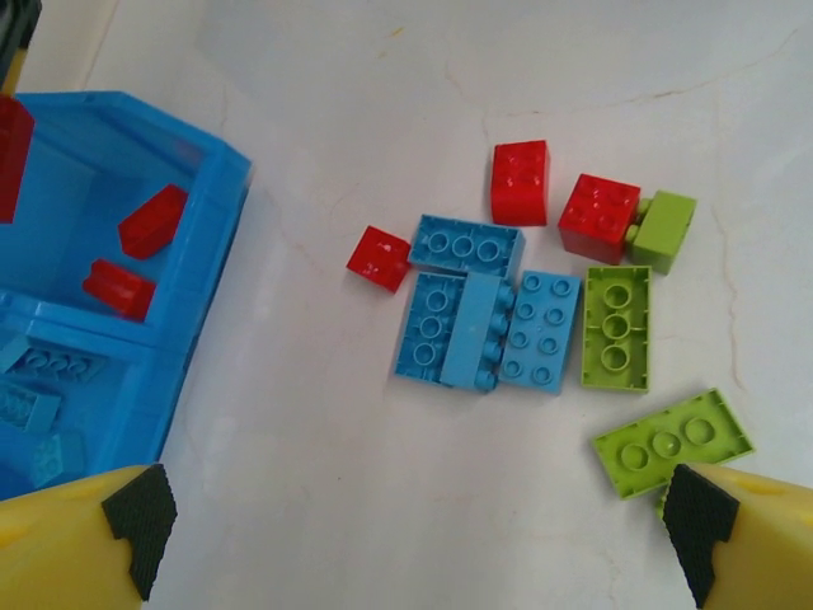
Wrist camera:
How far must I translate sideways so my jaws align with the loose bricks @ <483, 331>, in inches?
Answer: right: 1.5in
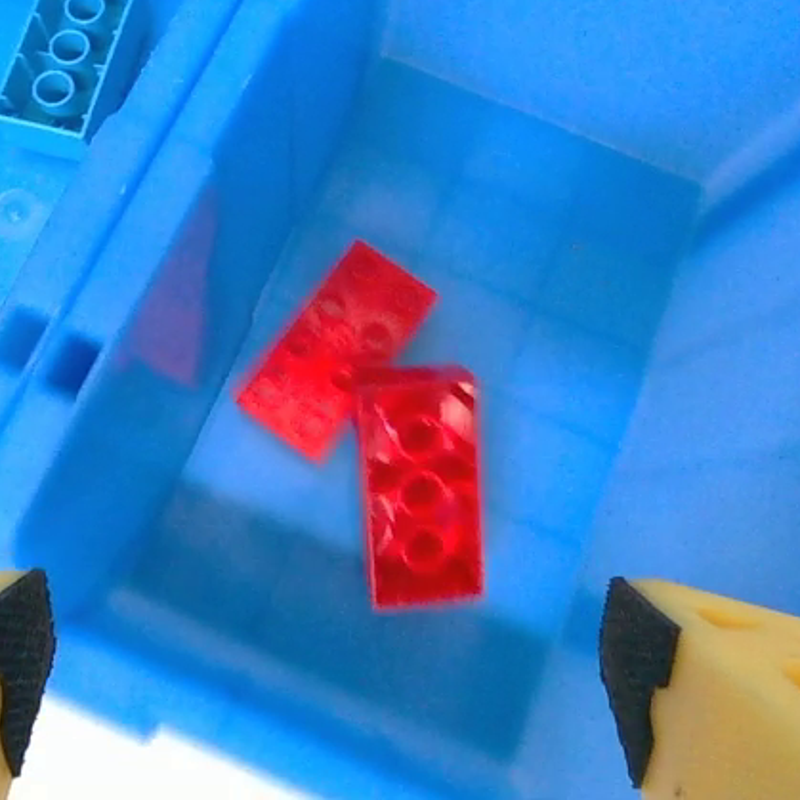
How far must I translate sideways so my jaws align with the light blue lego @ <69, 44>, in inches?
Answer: left: 3.4in
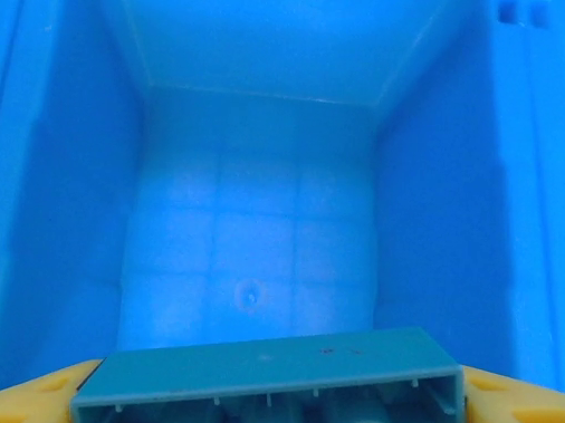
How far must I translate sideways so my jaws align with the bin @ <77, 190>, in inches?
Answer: left: 2.6in
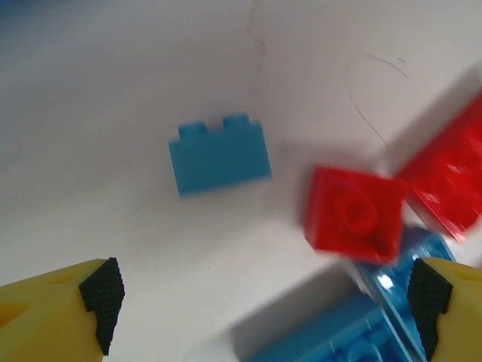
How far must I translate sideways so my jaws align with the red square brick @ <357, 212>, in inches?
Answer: right: 1.4in
